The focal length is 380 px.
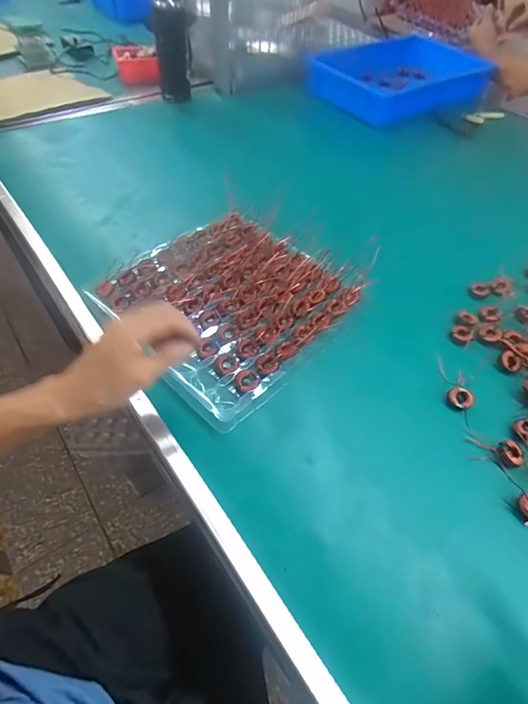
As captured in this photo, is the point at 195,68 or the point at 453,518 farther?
the point at 195,68

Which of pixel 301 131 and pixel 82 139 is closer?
pixel 82 139

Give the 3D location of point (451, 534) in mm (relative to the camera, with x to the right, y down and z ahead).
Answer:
(179, 175, 366)

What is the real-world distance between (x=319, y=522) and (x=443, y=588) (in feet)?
0.399

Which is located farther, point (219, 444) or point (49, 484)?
point (49, 484)

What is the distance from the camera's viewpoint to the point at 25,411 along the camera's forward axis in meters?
0.315

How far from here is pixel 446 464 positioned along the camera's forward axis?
405 mm

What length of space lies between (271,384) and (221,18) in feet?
3.482

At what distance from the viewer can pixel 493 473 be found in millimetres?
402

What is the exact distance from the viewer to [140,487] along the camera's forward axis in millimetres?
1034

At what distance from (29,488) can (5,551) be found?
5.95 inches

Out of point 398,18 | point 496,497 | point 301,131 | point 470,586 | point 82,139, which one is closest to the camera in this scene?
point 470,586

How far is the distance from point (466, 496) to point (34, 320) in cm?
153.0

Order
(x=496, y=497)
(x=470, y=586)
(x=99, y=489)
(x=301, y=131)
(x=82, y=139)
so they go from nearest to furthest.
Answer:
1. (x=470, y=586)
2. (x=496, y=497)
3. (x=82, y=139)
4. (x=301, y=131)
5. (x=99, y=489)

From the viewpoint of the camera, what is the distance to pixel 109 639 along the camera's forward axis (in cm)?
38.6

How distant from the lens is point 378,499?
1.243 ft

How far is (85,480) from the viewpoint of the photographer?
1.049 meters

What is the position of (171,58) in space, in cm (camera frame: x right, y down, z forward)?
(-22.7, -72.1, 93.7)

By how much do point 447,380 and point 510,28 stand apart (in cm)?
141.1

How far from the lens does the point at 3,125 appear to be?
0.739 meters

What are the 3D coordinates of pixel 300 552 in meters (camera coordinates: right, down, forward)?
(0.033, 0.182, 0.346)

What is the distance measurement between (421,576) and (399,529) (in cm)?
4.1

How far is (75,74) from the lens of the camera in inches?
38.61
